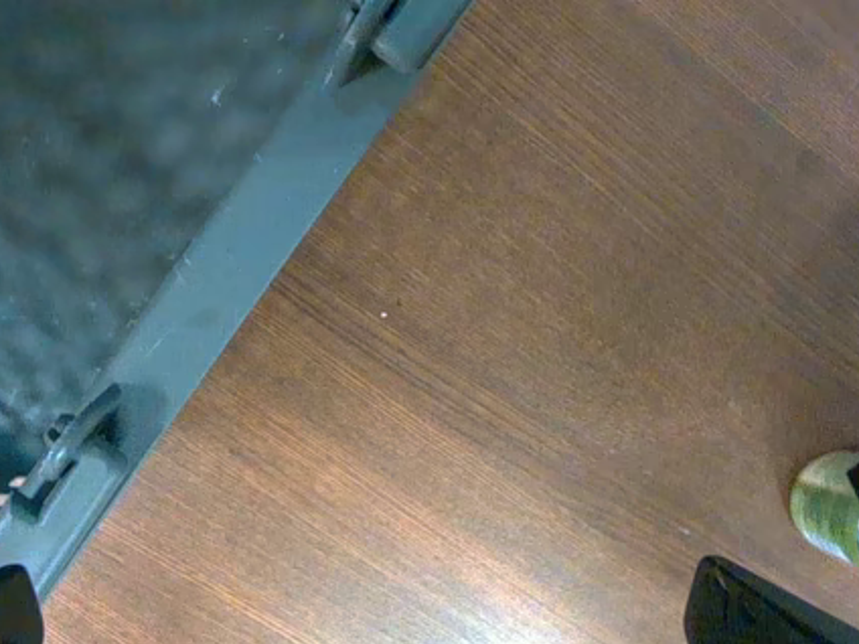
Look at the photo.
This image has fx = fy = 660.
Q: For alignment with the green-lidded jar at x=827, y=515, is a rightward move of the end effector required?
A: Yes
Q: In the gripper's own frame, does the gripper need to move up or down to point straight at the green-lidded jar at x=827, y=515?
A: Down
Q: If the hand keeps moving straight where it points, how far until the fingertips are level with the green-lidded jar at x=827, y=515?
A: 9.7 in
